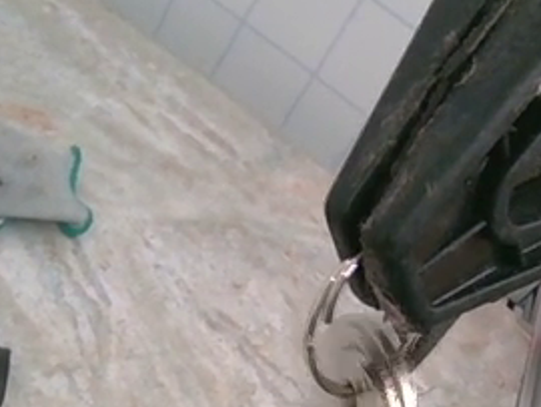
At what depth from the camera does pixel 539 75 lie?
71 millimetres

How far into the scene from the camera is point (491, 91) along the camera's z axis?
72 millimetres

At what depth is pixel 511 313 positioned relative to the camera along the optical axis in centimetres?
66.2

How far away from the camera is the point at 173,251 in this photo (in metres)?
0.517

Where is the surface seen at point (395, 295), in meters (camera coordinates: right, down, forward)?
(0.012, 0.009, 0.075)

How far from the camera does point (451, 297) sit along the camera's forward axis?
0.262 feet

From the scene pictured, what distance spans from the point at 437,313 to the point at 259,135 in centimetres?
59.5

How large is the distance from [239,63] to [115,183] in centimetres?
26.3

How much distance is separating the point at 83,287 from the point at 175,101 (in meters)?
0.227

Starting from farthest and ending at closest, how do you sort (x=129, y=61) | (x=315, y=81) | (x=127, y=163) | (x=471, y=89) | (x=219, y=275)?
(x=315, y=81), (x=129, y=61), (x=127, y=163), (x=219, y=275), (x=471, y=89)

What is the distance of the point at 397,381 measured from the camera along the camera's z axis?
0.261 feet

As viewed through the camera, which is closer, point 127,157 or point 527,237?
point 527,237

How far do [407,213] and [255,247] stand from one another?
48.9 centimetres

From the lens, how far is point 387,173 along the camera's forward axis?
2.98 inches

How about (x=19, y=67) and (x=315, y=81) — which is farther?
(x=315, y=81)

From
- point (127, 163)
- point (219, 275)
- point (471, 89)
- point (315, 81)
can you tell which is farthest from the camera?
point (315, 81)

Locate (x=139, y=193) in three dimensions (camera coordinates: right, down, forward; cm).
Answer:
(-8.7, -0.5, 54.3)

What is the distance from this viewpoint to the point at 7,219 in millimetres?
468

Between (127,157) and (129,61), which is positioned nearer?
(127,157)

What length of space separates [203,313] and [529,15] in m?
0.429

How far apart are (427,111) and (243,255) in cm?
47.6

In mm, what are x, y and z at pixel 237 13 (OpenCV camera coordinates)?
(-28, -169, 746)

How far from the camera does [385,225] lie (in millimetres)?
72
